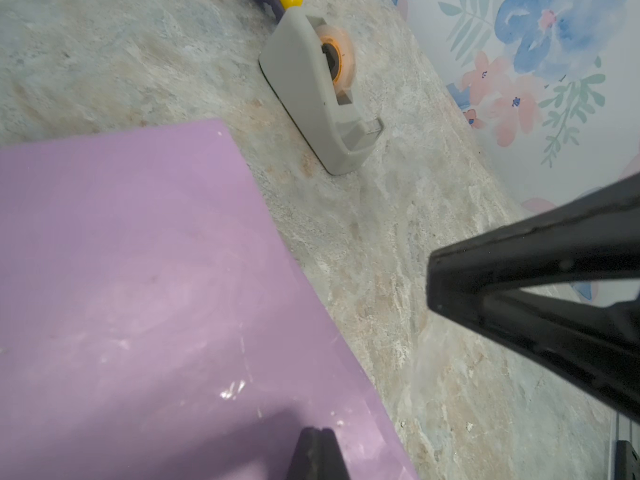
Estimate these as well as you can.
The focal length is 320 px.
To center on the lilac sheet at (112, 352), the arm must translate left.
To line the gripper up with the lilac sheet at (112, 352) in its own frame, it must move 4cm up.
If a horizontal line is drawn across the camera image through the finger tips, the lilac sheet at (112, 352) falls above it.
